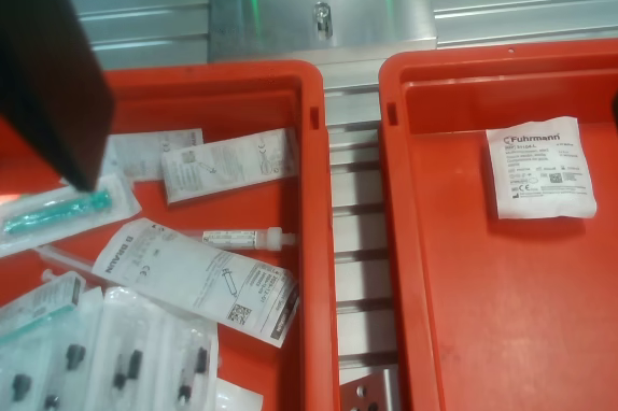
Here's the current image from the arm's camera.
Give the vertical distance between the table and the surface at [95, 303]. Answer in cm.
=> The surface at [95, 303] is 3.4 cm above the table.
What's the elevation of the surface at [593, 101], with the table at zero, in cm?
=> The surface at [593, 101] is 3.1 cm above the table.
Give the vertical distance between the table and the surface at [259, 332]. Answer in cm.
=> The surface at [259, 332] is 2.7 cm above the table.
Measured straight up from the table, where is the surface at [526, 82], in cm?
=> Relative to the table, the height of the surface at [526, 82] is 5.8 cm.
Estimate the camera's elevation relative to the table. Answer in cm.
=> The lens's height over the table is 44.9 cm.
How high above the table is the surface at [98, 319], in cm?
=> Relative to the table, the height of the surface at [98, 319] is 3.9 cm.
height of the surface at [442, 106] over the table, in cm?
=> The surface at [442, 106] is 3.8 cm above the table.
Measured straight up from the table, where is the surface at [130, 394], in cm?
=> Relative to the table, the height of the surface at [130, 394] is 5.8 cm.
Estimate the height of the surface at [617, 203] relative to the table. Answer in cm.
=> Relative to the table, the height of the surface at [617, 203] is 0.0 cm.
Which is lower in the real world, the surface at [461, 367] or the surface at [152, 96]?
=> The one that's lower is the surface at [461, 367].
